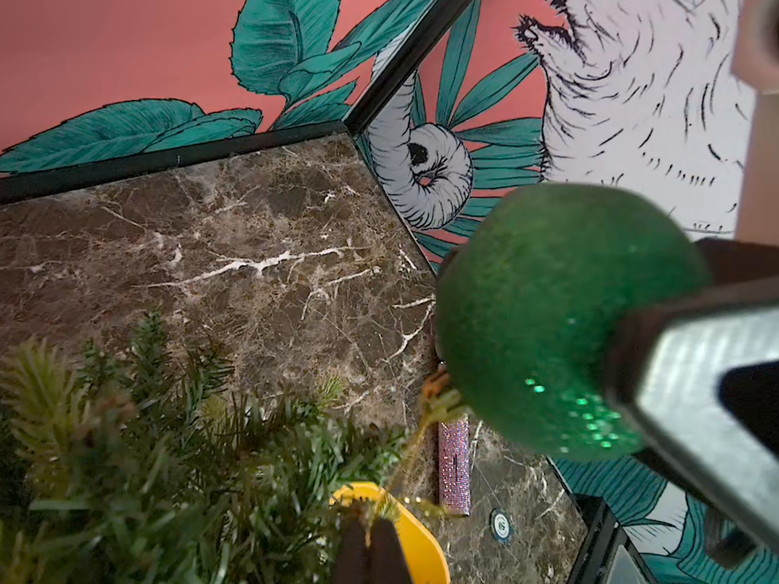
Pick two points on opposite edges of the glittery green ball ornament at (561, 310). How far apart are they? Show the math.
True size ≈ 4.9 cm
Edges: (509, 440), (612, 188)
Size in pixels = sqrt((612 - 509)^2 + (440 - 188)^2) = 272 px
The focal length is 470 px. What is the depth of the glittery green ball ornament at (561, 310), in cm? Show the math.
Distance = focal length * true size / size in pixels = 470 * 4.9 / 272 = 8.5 cm
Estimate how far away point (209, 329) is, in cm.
50.8
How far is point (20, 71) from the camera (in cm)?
39.5
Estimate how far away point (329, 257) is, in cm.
65.0
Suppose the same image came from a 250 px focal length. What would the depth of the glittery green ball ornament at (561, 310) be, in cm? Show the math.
Distance = focal length * true size / size in pixels = 250 * 4.9 / 272 = 4.5 cm
